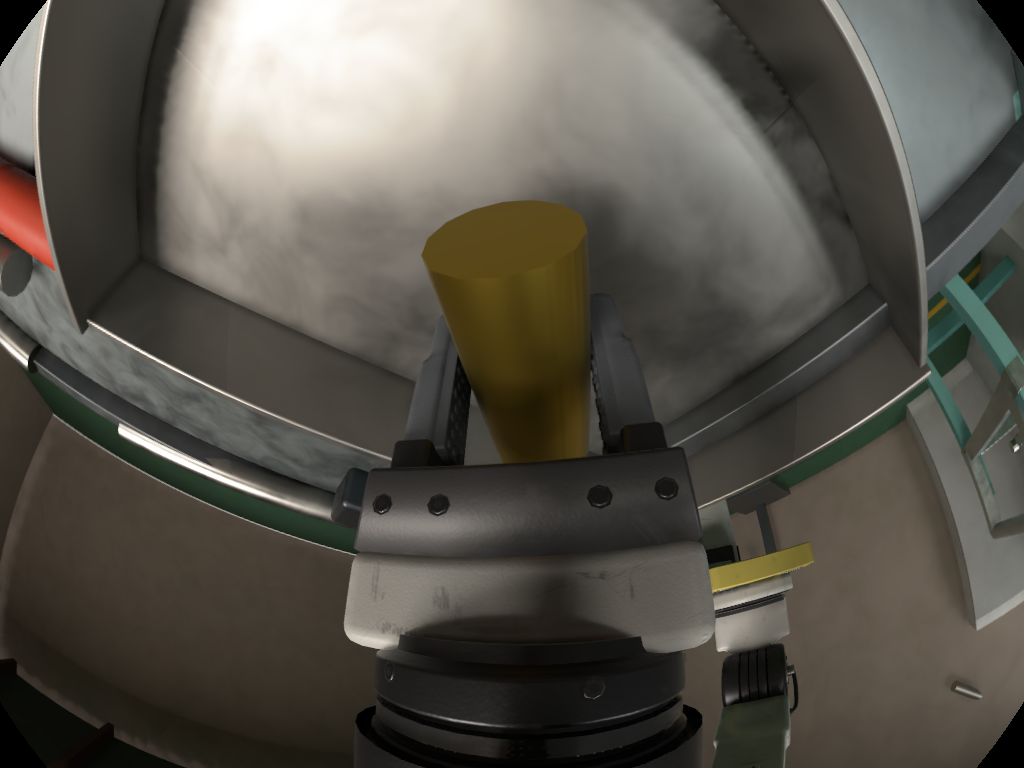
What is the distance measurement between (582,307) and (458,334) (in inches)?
1.23

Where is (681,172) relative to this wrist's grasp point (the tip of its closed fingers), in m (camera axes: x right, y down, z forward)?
(0.069, -0.070, 0.001)

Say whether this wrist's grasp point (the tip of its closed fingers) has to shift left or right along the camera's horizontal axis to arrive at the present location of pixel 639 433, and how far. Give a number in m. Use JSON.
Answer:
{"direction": "right", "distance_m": 0.024}

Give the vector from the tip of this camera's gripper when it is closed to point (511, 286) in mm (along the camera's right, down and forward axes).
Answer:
(-5, 4, -58)

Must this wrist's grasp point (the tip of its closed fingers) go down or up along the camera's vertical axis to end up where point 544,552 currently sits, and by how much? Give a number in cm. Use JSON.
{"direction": "down", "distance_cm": 5.3}

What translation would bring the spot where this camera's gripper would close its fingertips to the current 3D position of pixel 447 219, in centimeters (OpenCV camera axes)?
(-3.5, -5.2, 2.5)

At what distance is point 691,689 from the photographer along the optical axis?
267.4 cm

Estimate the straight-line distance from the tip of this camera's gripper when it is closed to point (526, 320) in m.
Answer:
0.051

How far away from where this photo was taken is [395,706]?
0.041 metres

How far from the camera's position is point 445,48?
93mm

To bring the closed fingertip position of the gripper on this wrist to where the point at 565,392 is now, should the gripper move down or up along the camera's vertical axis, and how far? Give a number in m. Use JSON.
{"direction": "down", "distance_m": 0.026}

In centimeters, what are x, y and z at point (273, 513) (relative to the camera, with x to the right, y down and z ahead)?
(-303.7, 164.9, 373.4)

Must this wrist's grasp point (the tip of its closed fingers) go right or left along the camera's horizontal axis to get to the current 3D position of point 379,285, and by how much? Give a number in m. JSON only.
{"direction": "left", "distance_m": 0.077}

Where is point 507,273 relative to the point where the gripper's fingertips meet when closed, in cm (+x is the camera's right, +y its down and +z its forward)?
(-0.6, 0.1, -5.9)

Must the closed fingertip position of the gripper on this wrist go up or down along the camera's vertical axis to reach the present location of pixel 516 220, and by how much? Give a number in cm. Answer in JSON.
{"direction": "up", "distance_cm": 1.8}

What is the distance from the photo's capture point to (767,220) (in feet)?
0.460

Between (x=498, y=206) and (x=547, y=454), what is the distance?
0.268ft

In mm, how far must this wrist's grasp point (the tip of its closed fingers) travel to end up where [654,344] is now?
119

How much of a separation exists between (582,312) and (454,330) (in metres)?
0.032

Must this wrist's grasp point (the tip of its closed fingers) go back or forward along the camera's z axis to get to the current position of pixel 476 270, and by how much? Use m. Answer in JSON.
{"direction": "back", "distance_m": 0.057}
